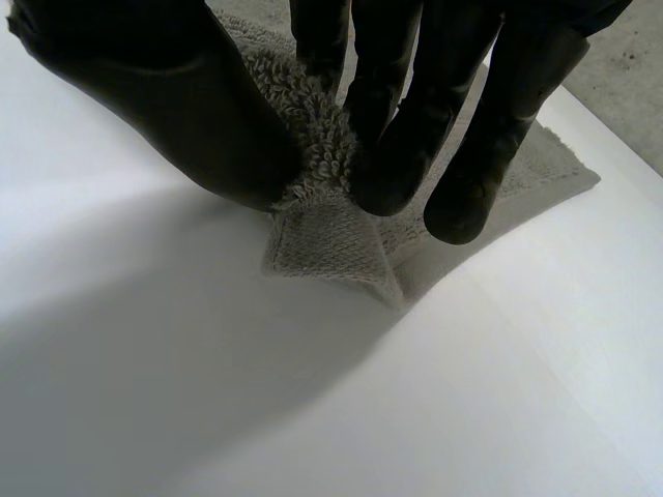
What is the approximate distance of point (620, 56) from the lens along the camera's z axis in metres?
0.559

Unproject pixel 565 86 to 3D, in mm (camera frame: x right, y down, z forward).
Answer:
(358, -240, 610)

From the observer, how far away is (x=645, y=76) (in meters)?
0.548

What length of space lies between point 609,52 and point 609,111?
0.080 metres

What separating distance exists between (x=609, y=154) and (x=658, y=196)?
76 millimetres

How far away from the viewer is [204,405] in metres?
0.126

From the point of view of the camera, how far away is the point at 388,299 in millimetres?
175

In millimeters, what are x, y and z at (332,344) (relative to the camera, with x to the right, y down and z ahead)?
(2, 37, 154)

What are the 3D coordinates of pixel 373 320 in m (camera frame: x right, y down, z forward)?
(0.019, 0.031, 0.166)

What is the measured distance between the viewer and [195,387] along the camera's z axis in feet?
0.420

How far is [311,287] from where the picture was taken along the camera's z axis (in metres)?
0.165

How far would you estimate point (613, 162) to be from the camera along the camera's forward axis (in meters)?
0.513

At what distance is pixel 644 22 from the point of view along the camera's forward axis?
1.748ft

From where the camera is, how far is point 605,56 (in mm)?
569
